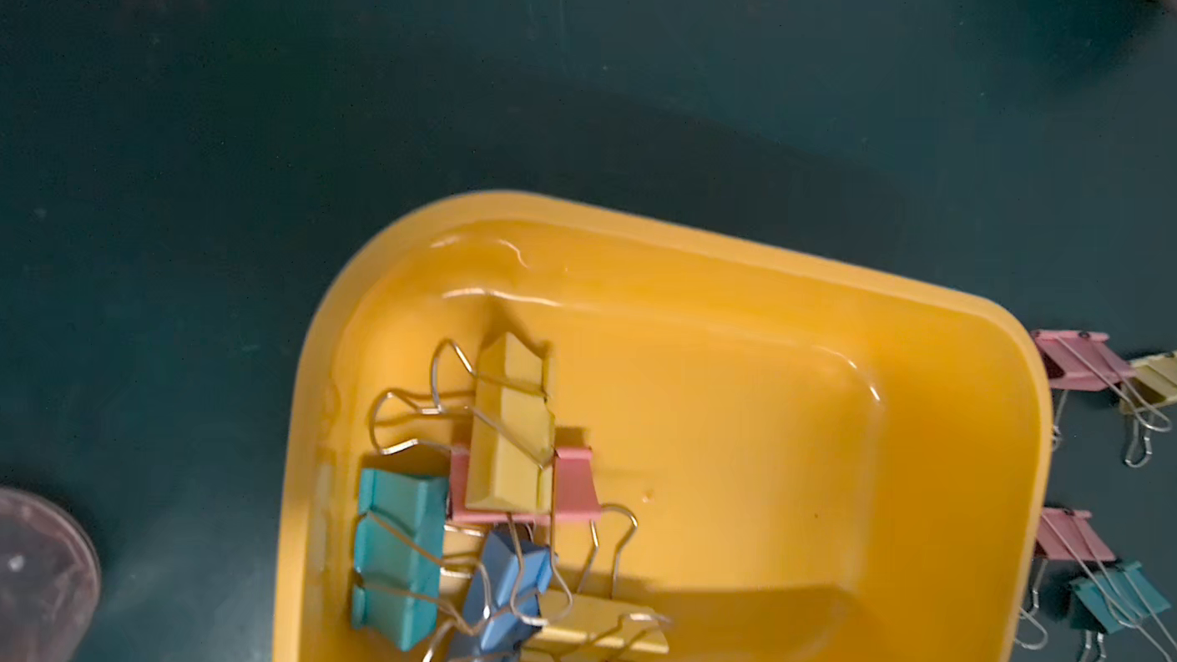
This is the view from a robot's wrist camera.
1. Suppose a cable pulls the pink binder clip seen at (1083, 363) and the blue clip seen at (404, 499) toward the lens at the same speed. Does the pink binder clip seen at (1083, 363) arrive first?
no
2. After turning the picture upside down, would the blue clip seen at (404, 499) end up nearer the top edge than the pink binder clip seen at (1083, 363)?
yes
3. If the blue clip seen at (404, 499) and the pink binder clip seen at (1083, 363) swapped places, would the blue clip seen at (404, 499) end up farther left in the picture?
no
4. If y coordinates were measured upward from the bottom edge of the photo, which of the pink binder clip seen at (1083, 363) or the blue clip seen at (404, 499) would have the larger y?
the pink binder clip
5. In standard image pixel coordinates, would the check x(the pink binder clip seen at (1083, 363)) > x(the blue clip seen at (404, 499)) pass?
yes
